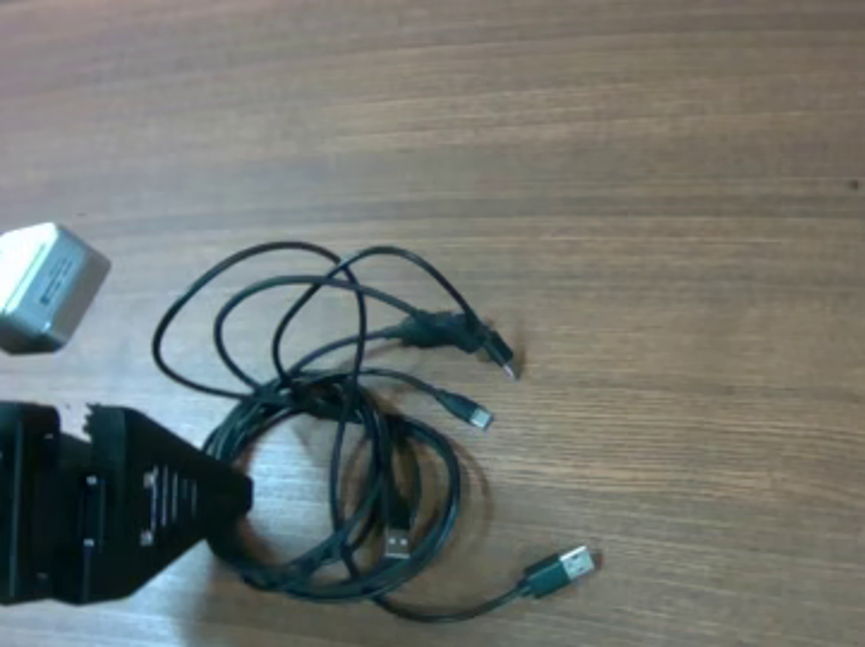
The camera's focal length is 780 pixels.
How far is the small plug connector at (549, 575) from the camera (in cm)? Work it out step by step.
Actual size ~ 3.4 cm
Opposite edges: (523, 589), (591, 555)
Apparent size = sqrt((591 - 523)**2 + (589 - 555)**2) = 76 px
Distance = focal length * actual size / apparent size = 780 * 3.4 / 76 = 34.9 cm
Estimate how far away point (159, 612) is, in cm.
38.0
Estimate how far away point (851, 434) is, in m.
0.341
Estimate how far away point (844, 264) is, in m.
0.374
